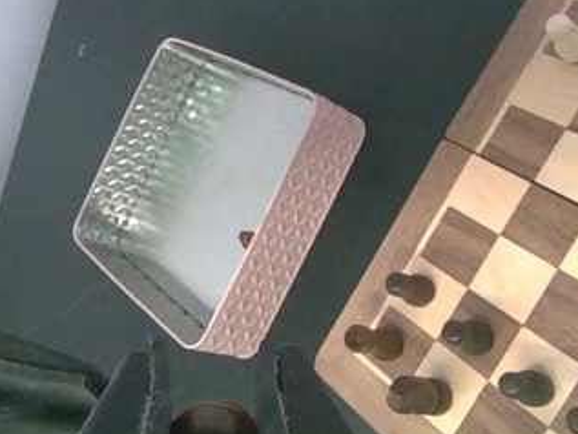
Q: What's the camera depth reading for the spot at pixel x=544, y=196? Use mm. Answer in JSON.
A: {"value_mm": 347}
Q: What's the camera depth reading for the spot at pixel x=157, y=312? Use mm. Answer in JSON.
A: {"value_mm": 461}
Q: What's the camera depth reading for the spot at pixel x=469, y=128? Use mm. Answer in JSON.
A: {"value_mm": 378}
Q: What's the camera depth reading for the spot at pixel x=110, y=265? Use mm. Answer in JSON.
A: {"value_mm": 509}
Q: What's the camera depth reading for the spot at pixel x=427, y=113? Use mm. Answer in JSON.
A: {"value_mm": 425}
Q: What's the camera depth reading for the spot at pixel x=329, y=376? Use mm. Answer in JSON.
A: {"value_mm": 398}
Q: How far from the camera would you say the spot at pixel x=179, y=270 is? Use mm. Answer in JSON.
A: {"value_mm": 520}
